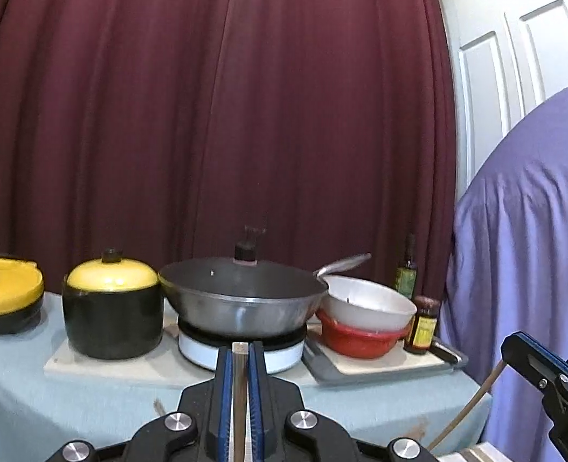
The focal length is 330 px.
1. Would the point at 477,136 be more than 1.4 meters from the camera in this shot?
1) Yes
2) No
2
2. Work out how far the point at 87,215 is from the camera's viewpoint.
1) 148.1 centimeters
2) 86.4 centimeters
2
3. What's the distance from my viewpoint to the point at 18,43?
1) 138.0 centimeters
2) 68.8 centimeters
2
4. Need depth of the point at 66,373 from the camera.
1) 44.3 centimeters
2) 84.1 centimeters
1
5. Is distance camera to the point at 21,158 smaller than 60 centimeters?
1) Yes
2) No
2
